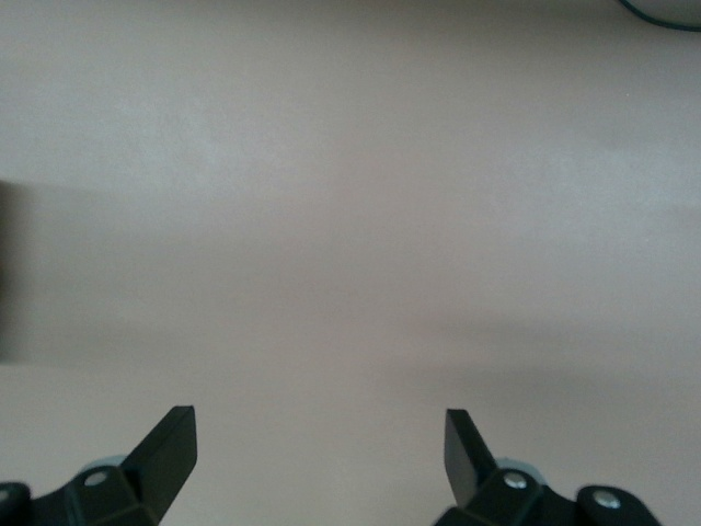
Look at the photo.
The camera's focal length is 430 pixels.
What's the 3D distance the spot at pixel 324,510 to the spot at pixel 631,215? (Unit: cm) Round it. 59cm
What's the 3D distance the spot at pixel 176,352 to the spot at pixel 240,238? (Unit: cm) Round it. 18cm
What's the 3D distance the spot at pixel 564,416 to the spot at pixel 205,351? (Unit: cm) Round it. 51cm
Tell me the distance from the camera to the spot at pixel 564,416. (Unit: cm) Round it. 59cm
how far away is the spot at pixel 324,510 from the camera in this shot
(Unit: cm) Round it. 61cm
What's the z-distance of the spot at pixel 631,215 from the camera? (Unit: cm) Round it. 56cm
